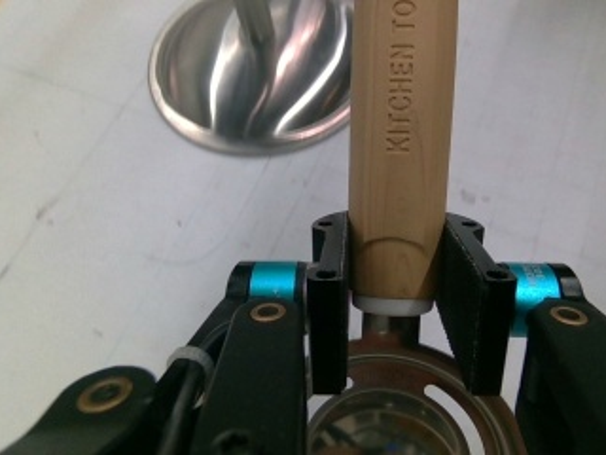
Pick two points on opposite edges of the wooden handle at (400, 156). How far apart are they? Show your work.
Real size ≈ 2.0 cm
Endpoints: (350, 154), (447, 158)
Size in the image = √((447 - 350)² + (158 - 154)²) = 97 px
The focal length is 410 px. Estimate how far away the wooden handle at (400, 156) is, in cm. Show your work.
Distance from the camera = focal length · real size / size in the image = 410 · 2.0 / 97 = 8.5 cm
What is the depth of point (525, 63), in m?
0.262
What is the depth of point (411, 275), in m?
0.083
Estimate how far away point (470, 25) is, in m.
0.274
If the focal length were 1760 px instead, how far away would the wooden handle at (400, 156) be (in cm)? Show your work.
Distance from the camera = focal length · real size / size in the image = 1760 · 2.0 / 97 = 36.3 cm
